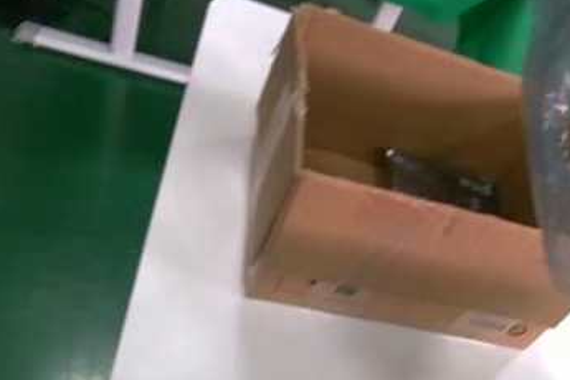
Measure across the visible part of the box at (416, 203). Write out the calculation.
Actual size: about 28.8 cm
Edges: (395, 320), (445, 52)
Size in the image = sqrt((445 - 395)^2 + (320 - 52)^2) = 273 px
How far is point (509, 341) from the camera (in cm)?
67.9
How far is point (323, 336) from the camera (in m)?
0.61
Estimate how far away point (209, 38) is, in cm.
83.0
